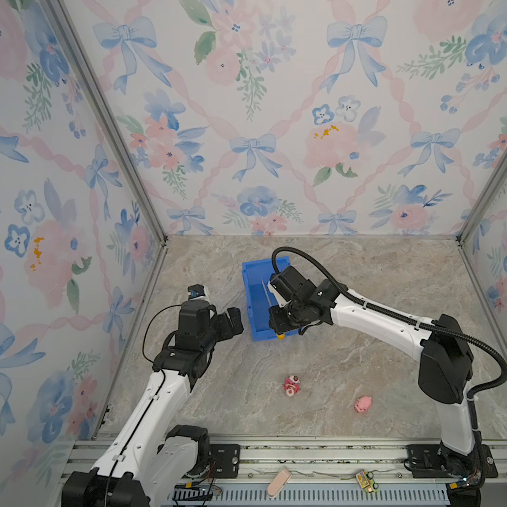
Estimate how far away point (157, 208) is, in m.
1.16
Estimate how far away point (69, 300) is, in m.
0.75
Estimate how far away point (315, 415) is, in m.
0.83
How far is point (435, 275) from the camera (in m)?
1.11
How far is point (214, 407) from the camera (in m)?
0.84
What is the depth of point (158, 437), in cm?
47.9
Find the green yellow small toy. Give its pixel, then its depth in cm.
(364, 477), 71.2 cm
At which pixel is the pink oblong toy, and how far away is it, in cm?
(282, 478), 71.1 cm
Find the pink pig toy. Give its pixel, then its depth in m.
(363, 404), 0.823 m
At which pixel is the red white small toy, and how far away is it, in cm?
(291, 385), 82.9 cm
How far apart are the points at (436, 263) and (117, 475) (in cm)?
108.8
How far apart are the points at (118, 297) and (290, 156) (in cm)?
69.6
